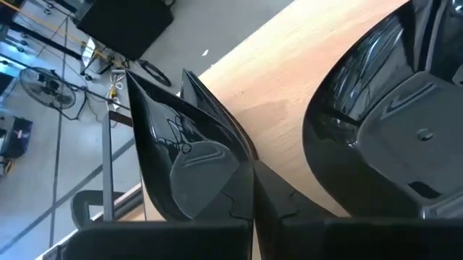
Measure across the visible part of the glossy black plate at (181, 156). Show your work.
Real size ≈ 6.6 cm
Opposite edges: (136, 146), (250, 142)
Size in pixels = sqrt((250 - 136)^2 + (146 - 142)^2) = 114 px
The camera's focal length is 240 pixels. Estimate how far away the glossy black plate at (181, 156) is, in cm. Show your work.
Depth = focal length * real size / size in pixels = 240 * 6.6 / 114 = 13.9 cm
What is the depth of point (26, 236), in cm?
255.7
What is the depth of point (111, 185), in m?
0.18
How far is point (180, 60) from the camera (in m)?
1.89
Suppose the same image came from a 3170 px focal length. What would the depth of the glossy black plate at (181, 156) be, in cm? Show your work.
Depth = focal length * real size / size in pixels = 3170 * 6.6 / 114 = 183.5 cm
